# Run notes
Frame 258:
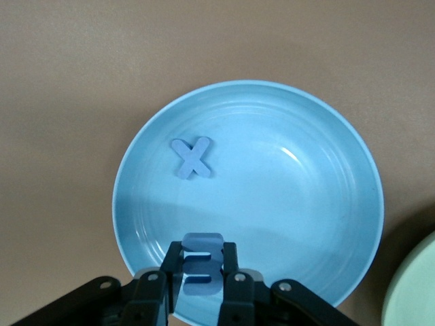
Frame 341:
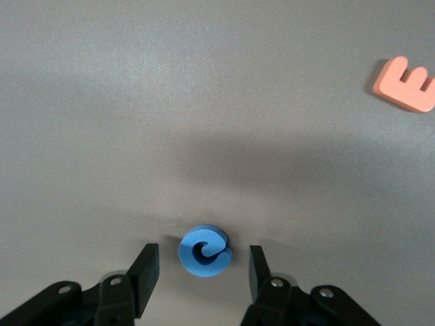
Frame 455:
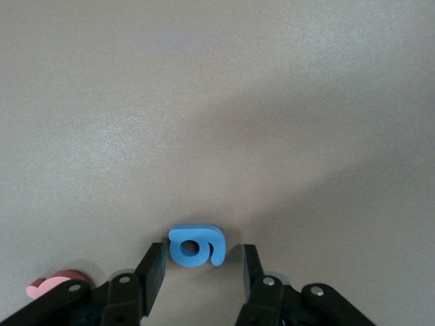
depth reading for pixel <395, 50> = 0.143 m
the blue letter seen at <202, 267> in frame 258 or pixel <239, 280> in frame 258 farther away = The blue letter seen at <202, 267> in frame 258
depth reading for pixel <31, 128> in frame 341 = 0.163 m
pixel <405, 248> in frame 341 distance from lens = 0.163 m
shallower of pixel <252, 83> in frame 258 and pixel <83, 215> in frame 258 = Pixel <252, 83> in frame 258
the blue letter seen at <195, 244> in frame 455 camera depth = 0.158 m
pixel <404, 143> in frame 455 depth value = 0.150 m
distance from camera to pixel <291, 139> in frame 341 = 0.155 m
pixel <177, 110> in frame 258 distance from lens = 0.185 m
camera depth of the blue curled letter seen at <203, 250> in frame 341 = 0.163 m
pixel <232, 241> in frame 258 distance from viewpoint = 0.219 m
